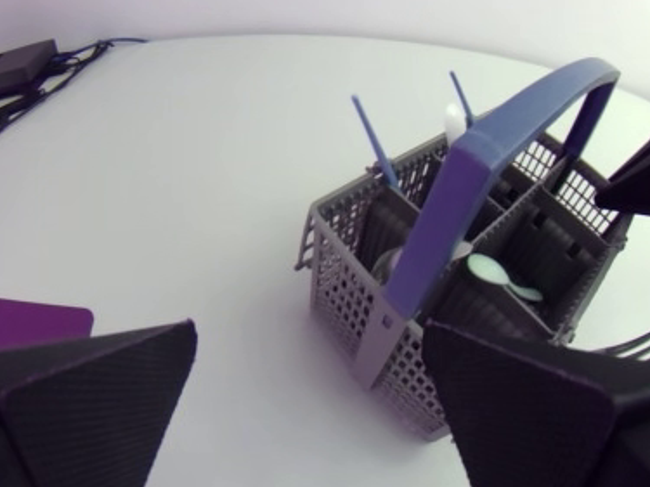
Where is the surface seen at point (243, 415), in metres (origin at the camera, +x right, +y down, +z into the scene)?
(-0.056, 0.121, 0.254)

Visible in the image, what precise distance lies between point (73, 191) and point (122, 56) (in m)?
0.351

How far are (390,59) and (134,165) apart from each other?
43.1 centimetres

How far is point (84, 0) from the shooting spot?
519mm

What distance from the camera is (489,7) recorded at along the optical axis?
1.934 feet

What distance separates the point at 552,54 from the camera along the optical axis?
65.7 cm

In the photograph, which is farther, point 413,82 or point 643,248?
point 413,82

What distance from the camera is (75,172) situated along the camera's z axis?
38.8 centimetres

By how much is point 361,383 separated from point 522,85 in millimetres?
585

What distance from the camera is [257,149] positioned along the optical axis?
42.3cm

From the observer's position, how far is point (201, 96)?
19.20 inches

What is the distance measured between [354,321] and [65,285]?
26.3 cm

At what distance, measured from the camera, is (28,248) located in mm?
320

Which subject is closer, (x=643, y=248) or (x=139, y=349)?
(x=139, y=349)

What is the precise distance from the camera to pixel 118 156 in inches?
16.04

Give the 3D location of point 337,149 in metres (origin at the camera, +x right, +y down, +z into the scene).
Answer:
(0.014, -0.105, 0.431)

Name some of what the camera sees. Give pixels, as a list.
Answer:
- fork (642, 344)

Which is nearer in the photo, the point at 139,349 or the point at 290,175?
the point at 139,349
